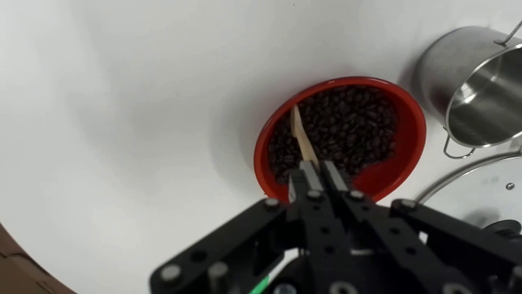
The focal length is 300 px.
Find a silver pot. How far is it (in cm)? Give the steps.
Location: (484, 123)
Edges: (466, 26), (477, 147)
Size in the image = √((477 - 466)² + (147 - 26)²) = 121 px
Real size ≈ 11.0 cm
Distance from the camera = focal length · real size / size in the image = 300 · 11.0 / 121 = 27.3 cm
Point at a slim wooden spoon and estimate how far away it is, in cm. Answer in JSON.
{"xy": [308, 155], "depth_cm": 17.8}
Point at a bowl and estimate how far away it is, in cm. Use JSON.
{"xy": [388, 178], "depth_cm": 31.7}
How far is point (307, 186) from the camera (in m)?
0.143
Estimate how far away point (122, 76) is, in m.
0.284
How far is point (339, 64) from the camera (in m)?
0.291
